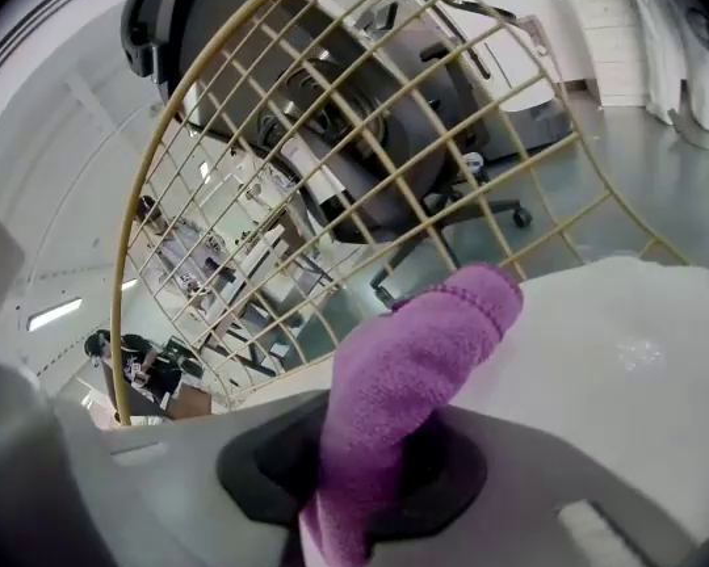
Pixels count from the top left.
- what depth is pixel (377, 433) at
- 54 millimeters
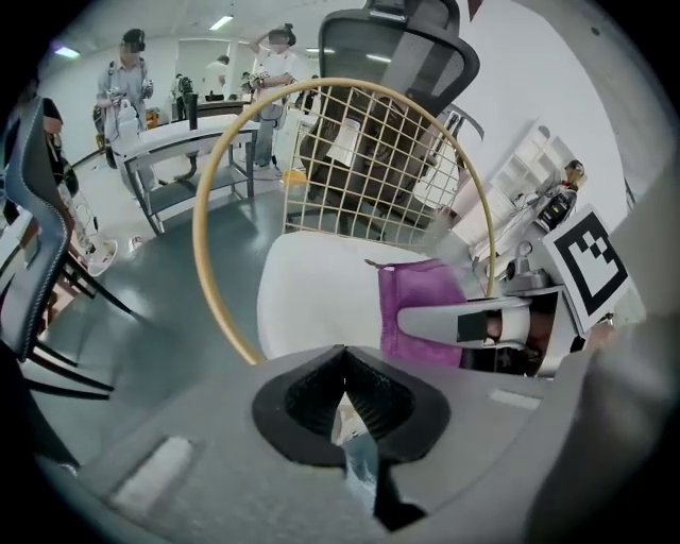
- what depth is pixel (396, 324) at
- 141 millimeters
